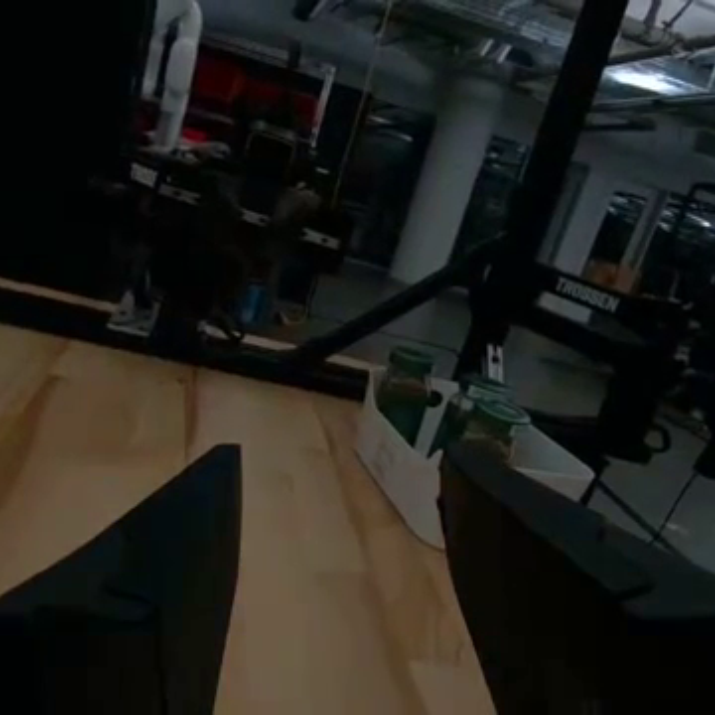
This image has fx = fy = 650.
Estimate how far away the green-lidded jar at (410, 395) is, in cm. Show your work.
Real size ≈ 4.7 cm
Opposite edges: (379, 384), (428, 402)
Size in the image = √((428 - 379)² + (402 - 384)²) = 52 px
Depth = focal length × real size / size in the image = 650 × 4.7 / 52 = 58.8 cm
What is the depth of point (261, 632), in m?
0.340
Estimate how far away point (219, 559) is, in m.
0.084
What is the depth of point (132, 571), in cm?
6.3
